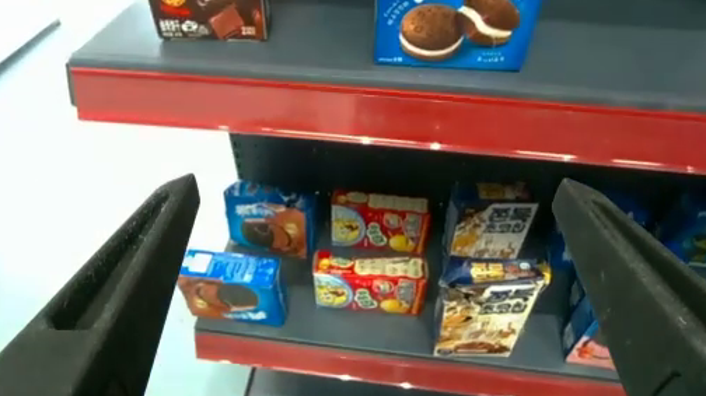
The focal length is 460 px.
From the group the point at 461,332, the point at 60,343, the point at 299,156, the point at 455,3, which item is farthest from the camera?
the point at 299,156

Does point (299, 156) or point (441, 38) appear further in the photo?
point (299, 156)

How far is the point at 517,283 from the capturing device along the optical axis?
0.480 m

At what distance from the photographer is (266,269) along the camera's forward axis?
1.828 ft

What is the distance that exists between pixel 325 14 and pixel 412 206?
321mm

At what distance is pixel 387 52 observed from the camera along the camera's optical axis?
1.060ft

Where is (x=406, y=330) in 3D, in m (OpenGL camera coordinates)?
(0.070, -0.176, -0.593)

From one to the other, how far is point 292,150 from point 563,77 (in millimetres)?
440

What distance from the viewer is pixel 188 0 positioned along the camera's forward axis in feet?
1.090

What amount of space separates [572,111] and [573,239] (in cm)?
21.7

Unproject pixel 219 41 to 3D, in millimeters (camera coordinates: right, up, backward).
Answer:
(-103, 120, -350)

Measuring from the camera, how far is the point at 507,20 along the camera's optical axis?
0.998 feet

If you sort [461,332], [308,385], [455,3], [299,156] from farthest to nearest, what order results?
1. [308,385]
2. [299,156]
3. [461,332]
4. [455,3]

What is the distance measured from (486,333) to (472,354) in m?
0.046

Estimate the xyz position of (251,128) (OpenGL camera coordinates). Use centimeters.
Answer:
(-7.5, 5.1, -33.2)

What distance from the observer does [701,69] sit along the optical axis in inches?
13.23

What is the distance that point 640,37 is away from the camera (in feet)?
1.214

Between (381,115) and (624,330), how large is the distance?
24.0 cm

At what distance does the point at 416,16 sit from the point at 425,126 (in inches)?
2.85

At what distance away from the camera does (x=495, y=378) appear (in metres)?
0.566

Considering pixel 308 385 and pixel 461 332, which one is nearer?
pixel 461 332

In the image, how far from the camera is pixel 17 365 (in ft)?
0.225

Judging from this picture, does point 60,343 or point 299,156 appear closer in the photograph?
point 60,343
